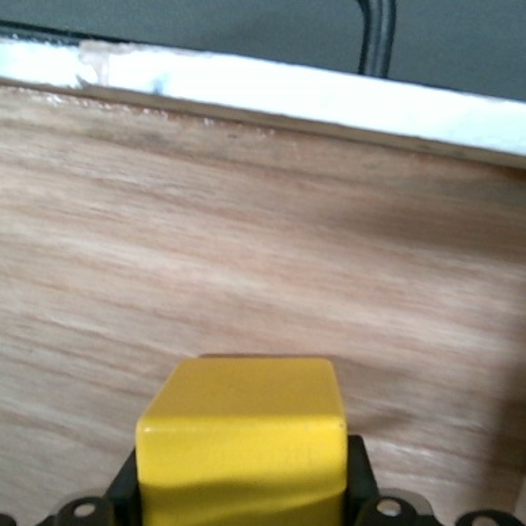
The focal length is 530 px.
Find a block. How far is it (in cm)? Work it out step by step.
Pixel: (241, 479)
Edges: (138, 482), (346, 482)
Apparent size = 346 - 138 = 208 px
Physical size ≈ 5.0 cm
Depth = focal length × physical size / apparent size = 530 × 5.0 / 208 = 12.7 cm
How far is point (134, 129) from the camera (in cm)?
12.7
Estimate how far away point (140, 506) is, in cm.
13.0
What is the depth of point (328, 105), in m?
0.094
